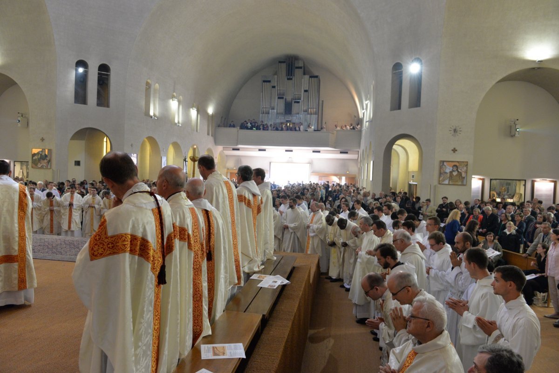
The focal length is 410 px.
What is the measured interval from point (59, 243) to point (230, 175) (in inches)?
1091

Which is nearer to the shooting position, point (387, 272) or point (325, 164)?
point (387, 272)

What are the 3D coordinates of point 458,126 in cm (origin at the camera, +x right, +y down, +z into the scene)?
(673, -224, 1531)

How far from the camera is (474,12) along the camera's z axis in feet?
47.7

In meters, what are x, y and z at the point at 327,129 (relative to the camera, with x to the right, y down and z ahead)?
(4.01, -4.77, 34.19)

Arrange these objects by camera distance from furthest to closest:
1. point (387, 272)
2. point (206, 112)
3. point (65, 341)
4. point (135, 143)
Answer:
point (206, 112)
point (135, 143)
point (387, 272)
point (65, 341)

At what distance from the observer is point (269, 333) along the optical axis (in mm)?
4020

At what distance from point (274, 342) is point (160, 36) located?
63.6 feet

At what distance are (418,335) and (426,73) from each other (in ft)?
49.3

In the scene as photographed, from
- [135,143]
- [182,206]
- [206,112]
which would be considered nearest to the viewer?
[182,206]

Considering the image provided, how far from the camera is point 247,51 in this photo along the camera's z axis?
29312 mm

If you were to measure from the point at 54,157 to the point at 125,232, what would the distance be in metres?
17.7

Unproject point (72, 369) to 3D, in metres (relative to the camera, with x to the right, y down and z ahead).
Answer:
(-1.69, 1.49, 3.32)

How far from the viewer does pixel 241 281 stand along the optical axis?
4879mm

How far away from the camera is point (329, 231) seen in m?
9.04

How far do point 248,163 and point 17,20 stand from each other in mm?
20859

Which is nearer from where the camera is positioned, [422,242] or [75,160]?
[422,242]

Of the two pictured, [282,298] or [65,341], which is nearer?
[65,341]

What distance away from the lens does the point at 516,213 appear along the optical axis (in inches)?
406

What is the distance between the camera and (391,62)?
1748 cm

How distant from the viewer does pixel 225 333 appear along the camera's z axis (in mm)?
3648

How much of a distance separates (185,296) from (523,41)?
16.2 m

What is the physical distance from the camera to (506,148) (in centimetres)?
1734
